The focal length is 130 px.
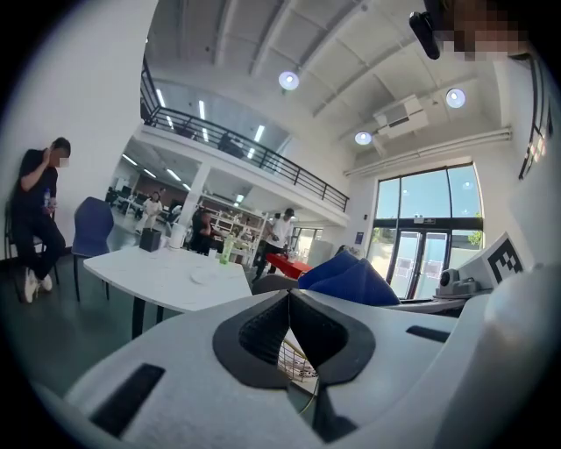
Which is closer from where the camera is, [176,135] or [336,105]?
[176,135]

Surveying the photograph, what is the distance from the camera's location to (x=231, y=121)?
200.84 inches

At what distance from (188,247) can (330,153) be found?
19.252ft

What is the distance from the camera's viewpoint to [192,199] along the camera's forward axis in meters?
2.943

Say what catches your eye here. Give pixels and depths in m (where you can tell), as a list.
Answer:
- blue cloth [351, 280]
- plate [204, 274]: 0.625 m

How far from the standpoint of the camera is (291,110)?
13.677 feet

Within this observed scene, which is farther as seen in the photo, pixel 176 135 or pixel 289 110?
pixel 289 110

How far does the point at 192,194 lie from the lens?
2.940m

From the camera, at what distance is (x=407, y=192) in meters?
3.517

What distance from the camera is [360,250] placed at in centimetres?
422.8

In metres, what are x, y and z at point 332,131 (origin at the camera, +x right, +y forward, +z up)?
(1.997, 4.837, 3.941)

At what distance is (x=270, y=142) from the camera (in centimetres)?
608.5

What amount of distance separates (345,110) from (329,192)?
3226mm

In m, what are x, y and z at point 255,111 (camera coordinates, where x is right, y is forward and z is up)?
(-1.062, 3.778, 3.942)

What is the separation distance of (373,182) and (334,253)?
328.2 centimetres

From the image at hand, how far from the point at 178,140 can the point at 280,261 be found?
13.004ft

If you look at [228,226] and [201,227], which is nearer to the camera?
[201,227]

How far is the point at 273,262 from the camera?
227.9cm
